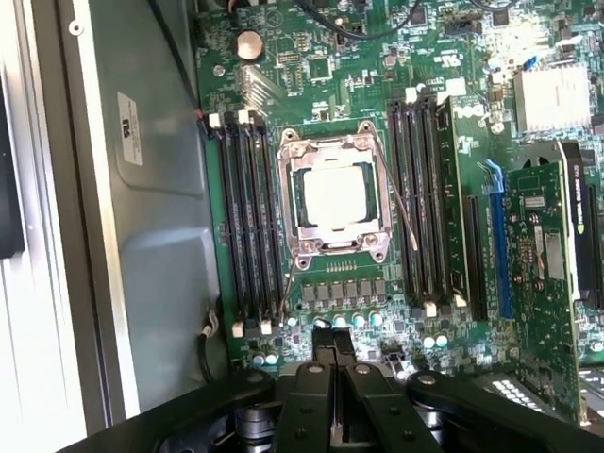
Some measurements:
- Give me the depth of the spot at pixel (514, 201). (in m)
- 0.241 metres
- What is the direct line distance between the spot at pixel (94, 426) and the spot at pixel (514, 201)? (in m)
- 0.255 metres
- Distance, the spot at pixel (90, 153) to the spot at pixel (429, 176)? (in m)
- 0.215 metres
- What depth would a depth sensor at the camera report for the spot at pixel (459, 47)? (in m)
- 0.264 metres
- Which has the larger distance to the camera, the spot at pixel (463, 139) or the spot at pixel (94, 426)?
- the spot at pixel (463, 139)
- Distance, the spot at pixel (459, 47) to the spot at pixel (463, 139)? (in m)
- 0.065 metres
